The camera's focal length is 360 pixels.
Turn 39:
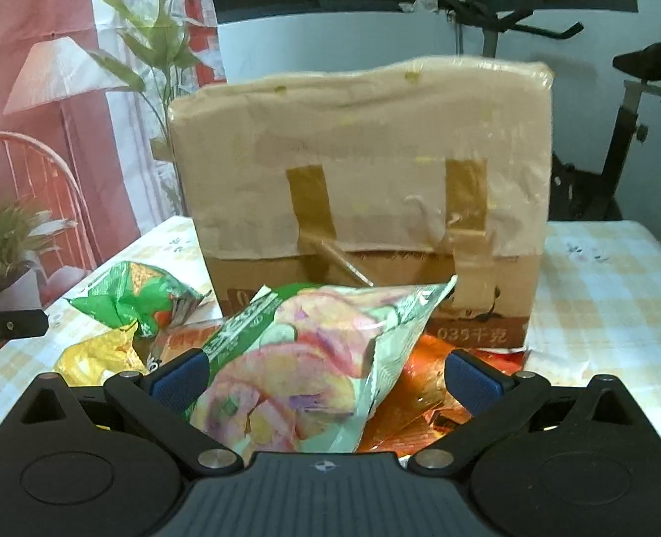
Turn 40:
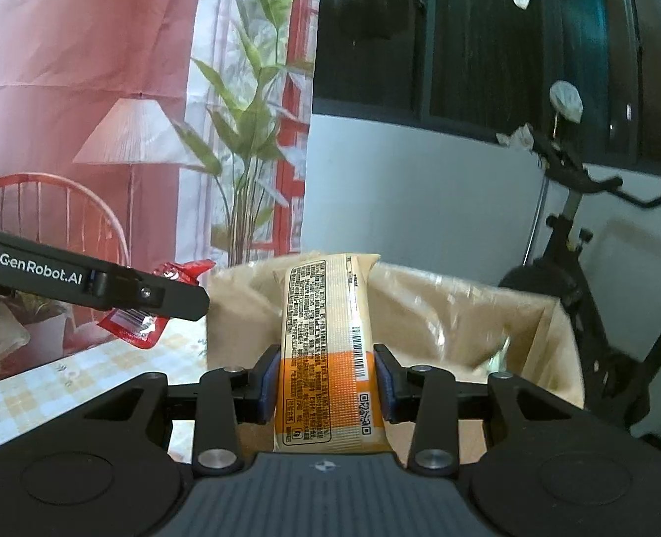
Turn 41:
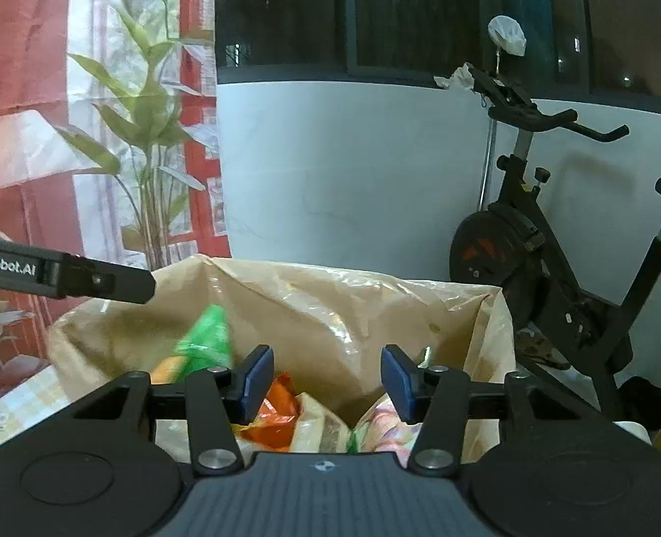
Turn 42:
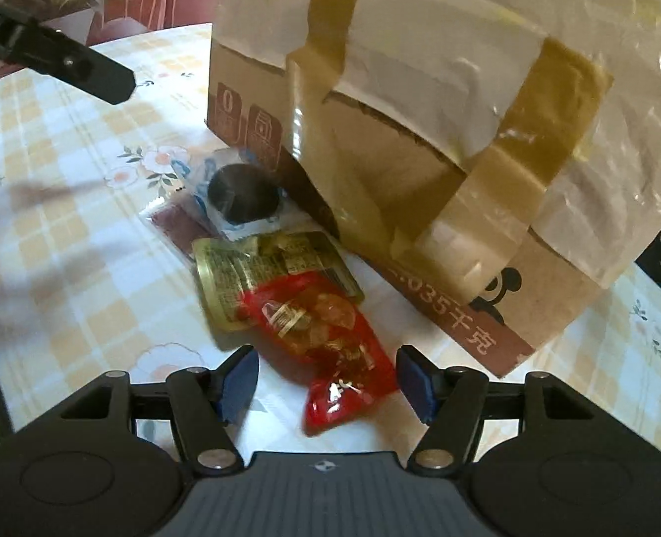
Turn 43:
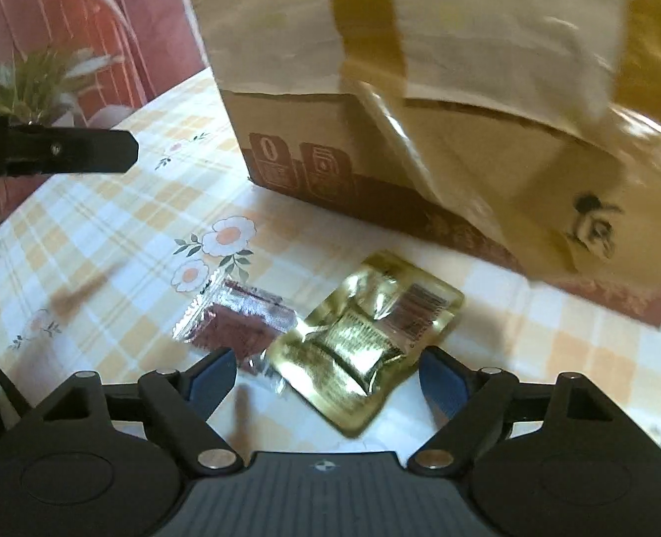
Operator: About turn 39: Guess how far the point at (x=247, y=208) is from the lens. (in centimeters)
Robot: The depth is 28.6 cm.
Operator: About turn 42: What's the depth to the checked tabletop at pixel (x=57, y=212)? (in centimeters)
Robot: Somewhere near 19.7 cm.
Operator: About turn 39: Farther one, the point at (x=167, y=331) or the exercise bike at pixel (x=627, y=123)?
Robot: The exercise bike at pixel (x=627, y=123) is deeper.
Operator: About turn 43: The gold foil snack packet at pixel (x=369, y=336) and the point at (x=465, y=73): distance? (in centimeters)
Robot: The distance is about 12.2 cm.
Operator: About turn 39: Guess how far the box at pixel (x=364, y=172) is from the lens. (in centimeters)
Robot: Around 24.4 cm.
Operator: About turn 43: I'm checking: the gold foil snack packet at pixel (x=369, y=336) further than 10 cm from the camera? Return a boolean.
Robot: true
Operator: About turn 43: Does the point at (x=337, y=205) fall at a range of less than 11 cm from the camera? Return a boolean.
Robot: false
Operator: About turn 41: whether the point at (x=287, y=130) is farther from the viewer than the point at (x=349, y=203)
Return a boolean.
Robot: false
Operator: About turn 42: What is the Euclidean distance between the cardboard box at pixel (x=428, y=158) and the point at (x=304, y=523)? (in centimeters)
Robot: Roughly 14.8 cm in a straight line.
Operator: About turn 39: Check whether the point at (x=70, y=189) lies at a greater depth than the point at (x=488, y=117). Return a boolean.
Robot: true
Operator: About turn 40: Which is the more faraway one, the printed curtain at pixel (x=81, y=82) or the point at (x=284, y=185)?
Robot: The point at (x=284, y=185), it's more distant.
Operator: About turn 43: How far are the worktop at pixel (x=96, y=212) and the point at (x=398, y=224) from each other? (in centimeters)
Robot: The distance is about 28.1 cm.
